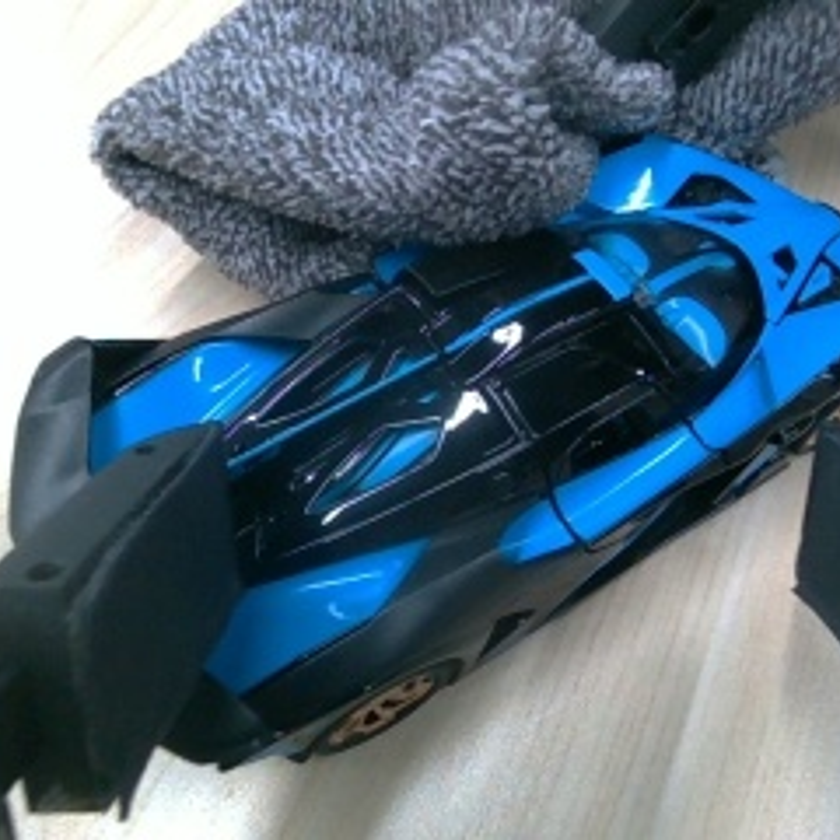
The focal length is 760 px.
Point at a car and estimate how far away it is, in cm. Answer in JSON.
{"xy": [509, 404], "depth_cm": 10.9}
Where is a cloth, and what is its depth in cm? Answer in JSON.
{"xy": [358, 127], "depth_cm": 12.7}
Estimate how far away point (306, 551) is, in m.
0.104
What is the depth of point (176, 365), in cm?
11.8
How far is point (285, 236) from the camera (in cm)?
14.1
